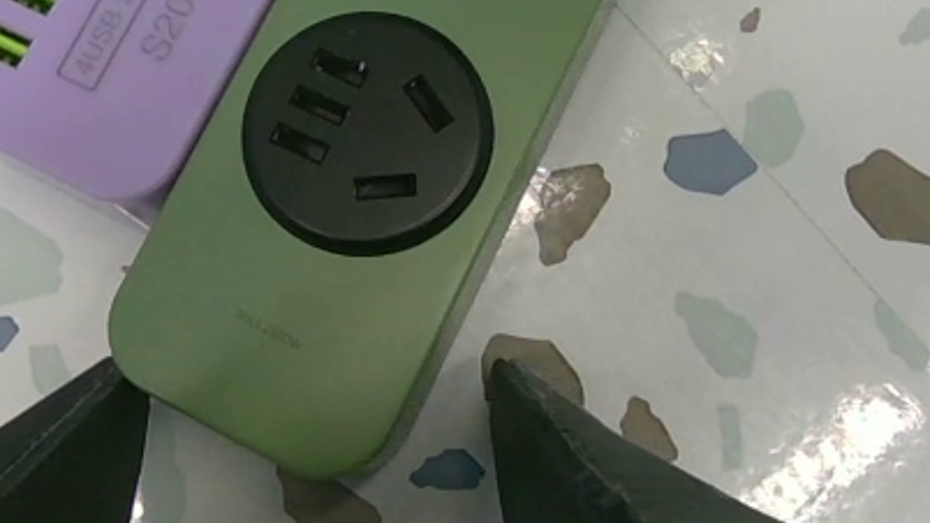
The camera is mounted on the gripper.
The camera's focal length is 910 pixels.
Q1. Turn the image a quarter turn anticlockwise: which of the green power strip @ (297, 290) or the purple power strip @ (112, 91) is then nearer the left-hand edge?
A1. the purple power strip

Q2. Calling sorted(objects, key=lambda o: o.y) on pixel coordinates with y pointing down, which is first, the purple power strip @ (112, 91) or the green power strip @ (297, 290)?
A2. the purple power strip

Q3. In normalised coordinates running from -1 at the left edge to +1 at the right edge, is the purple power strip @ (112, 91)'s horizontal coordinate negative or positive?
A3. negative

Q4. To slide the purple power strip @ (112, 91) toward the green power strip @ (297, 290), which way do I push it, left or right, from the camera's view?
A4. right

